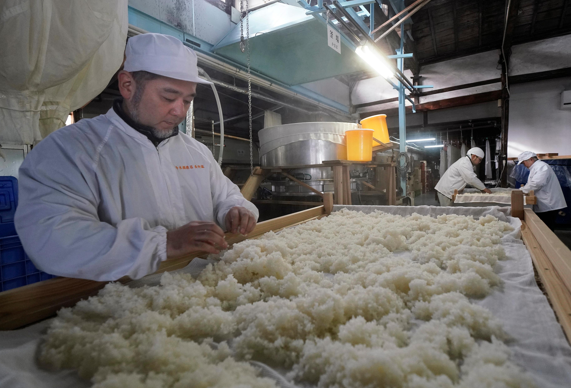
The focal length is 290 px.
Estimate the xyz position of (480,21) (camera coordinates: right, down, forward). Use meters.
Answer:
(4.40, -3.89, 6.63)

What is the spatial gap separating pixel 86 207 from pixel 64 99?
4.38 ft

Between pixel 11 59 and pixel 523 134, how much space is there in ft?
31.9

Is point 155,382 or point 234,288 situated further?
point 234,288

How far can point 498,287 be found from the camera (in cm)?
90

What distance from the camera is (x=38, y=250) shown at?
884 mm

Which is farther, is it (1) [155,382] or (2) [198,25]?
(2) [198,25]

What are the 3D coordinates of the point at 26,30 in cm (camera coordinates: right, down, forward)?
(-126, -79, 141)

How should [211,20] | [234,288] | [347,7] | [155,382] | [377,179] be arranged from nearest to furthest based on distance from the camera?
[155,382] → [234,288] → [347,7] → [211,20] → [377,179]

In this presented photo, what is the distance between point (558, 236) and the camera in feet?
17.7

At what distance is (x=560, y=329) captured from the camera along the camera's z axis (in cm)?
65

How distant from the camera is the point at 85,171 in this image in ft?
3.72

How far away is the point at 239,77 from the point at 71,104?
7.92ft

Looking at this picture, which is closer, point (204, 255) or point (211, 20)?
point (204, 255)

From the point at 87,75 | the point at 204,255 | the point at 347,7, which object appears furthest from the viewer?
the point at 347,7

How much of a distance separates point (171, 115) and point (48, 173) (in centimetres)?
54

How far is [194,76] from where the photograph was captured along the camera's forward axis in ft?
4.43

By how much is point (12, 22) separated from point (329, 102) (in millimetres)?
6322

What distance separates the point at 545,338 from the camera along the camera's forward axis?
0.62 meters

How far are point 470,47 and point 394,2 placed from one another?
13.5ft

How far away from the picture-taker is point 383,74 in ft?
14.6

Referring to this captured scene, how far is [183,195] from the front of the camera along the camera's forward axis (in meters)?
1.51

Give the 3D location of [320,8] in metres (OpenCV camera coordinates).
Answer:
(0.32, -1.70, 2.68)
